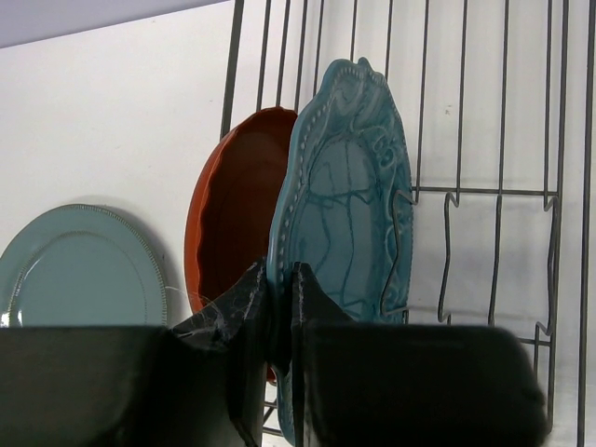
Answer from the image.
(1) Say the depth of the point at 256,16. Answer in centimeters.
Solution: 36.7 cm or so.
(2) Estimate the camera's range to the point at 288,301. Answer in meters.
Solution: 0.098 m.
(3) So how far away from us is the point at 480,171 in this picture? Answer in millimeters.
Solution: Depth: 299 mm.
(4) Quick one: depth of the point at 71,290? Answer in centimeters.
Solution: That's 37.7 cm.
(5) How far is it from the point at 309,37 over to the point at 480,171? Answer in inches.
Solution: approx 7.9 in
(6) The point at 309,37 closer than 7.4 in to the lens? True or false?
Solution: False
